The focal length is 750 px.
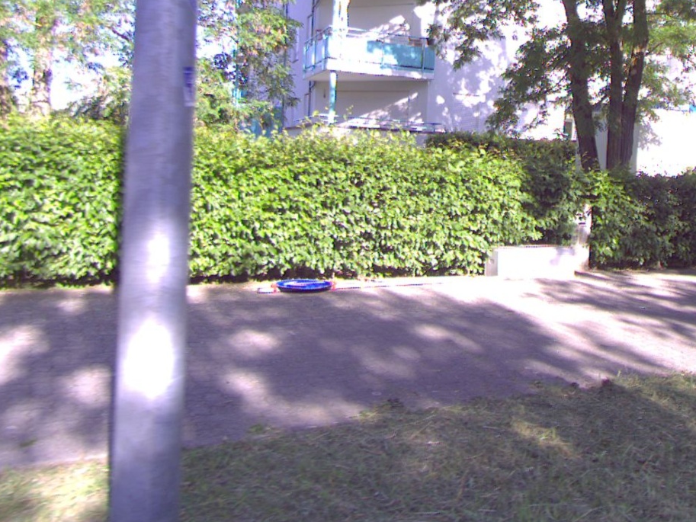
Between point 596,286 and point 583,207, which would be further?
point 583,207

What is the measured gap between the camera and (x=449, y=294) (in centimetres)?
742

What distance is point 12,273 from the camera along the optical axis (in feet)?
24.5

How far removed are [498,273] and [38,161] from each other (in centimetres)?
491

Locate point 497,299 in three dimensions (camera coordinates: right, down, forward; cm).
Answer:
(148, 36, 735)

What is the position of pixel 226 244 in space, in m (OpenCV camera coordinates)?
(-1.20, -0.16, 7.64)

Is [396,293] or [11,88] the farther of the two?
[11,88]

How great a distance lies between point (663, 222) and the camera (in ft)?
32.3

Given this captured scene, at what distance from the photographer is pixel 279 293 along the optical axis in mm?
7180

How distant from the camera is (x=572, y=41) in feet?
51.6

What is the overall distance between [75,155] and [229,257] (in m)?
1.73

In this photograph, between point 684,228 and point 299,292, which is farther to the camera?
point 684,228

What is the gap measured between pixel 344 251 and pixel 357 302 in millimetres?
1367

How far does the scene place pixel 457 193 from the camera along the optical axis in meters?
8.55

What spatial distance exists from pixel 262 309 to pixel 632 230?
18.6ft

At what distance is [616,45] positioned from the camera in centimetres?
1528

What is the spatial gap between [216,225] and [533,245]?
12.2ft

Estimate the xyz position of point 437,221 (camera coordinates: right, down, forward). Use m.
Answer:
(1.03, -0.44, 8.48)

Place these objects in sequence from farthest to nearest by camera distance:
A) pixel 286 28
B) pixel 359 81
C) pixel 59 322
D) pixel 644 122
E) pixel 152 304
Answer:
pixel 359 81, pixel 644 122, pixel 286 28, pixel 152 304, pixel 59 322

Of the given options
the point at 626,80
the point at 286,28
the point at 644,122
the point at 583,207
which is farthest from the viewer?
the point at 644,122

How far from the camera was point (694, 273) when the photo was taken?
366 inches

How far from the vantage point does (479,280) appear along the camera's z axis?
8.14 meters

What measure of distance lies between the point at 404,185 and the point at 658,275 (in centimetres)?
341
